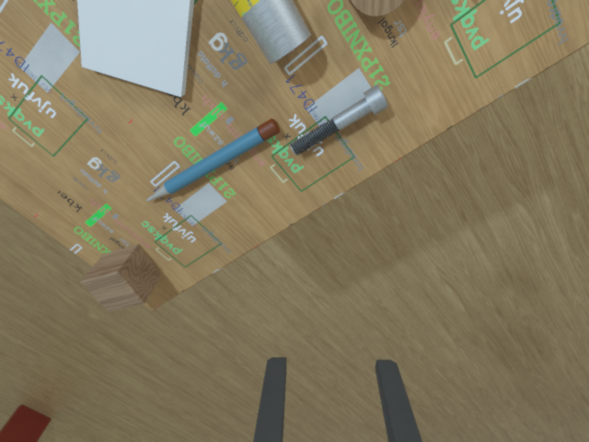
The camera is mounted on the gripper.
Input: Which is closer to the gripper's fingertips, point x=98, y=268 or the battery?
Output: the battery
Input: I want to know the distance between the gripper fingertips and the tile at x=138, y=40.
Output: 246 mm
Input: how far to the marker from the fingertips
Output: 207 mm
